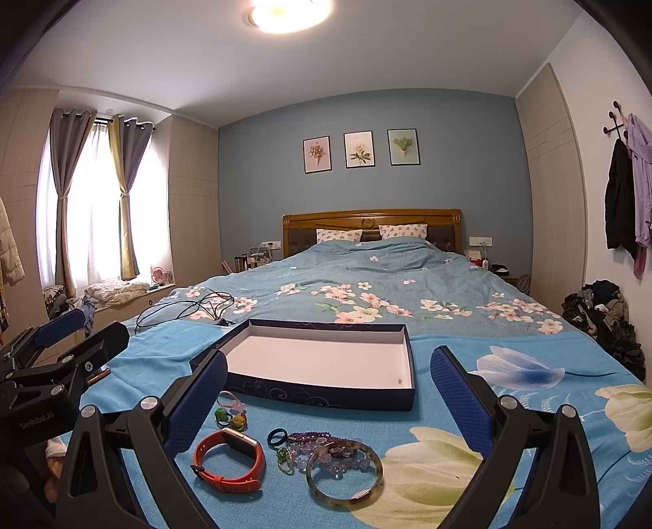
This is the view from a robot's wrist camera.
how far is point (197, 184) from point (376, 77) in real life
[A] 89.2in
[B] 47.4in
A
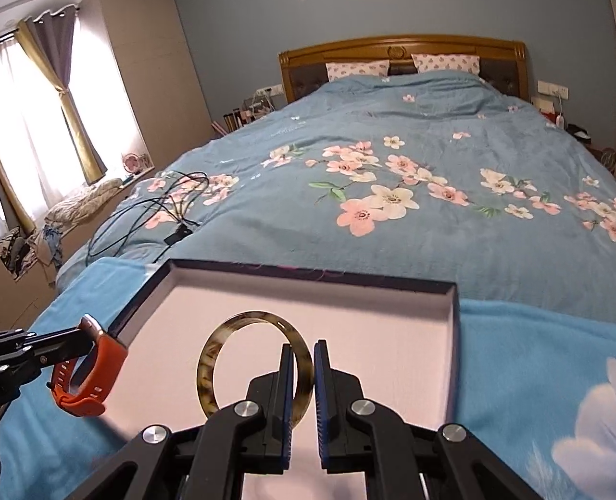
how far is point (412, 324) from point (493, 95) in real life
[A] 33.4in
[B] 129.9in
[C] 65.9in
C
